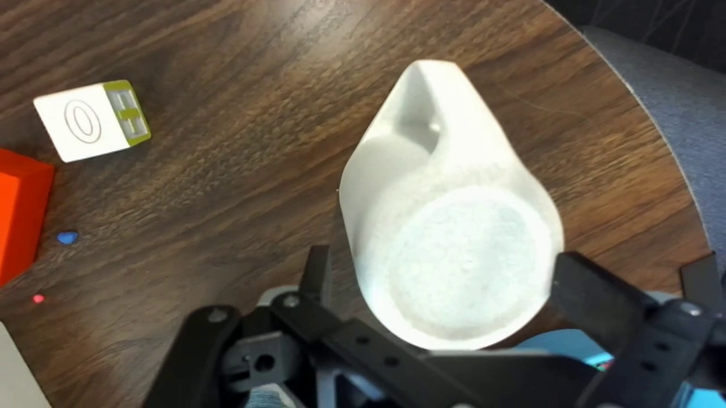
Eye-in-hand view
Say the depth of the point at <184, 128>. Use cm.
22.6 cm, roughly.
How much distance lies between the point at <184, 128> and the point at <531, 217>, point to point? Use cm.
Approximately 18.3 cm.
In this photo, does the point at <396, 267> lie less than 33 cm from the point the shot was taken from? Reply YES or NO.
YES
